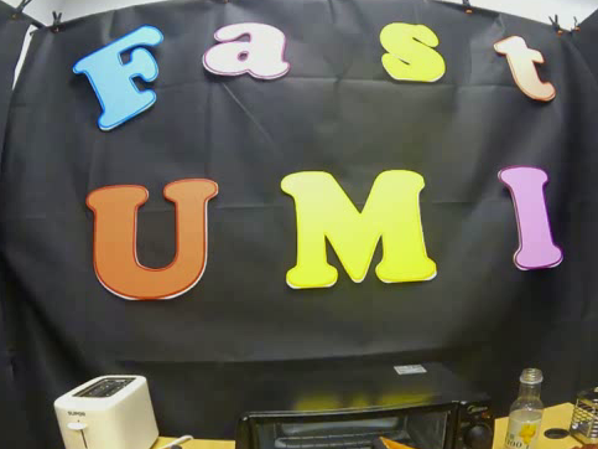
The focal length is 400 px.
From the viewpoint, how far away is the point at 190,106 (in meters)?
0.92

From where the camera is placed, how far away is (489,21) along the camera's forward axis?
1015 millimetres

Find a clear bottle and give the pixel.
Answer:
(523, 417)

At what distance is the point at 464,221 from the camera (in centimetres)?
86.4

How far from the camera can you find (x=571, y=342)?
0.78 metres

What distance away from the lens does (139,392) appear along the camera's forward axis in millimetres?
603

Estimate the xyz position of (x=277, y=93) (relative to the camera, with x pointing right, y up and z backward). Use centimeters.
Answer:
(-4.9, 37.7, -95.1)

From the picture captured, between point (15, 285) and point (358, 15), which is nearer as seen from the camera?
point (15, 285)

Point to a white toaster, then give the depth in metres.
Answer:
[107, 419], 0.478 metres

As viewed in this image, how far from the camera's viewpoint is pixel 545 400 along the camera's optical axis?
0.74m

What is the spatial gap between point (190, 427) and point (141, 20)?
1.24m

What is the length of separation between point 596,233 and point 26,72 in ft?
5.25

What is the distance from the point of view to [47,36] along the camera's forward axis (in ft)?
2.94

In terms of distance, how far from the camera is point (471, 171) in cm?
89.1

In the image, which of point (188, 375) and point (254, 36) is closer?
point (188, 375)

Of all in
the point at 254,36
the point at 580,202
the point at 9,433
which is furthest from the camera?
the point at 254,36

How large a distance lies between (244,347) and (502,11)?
1400 millimetres

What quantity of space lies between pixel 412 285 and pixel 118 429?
66.1 centimetres

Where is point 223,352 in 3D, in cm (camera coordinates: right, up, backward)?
(-15.5, -29.7, -76.2)

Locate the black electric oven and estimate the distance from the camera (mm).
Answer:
[347,439], 561 mm
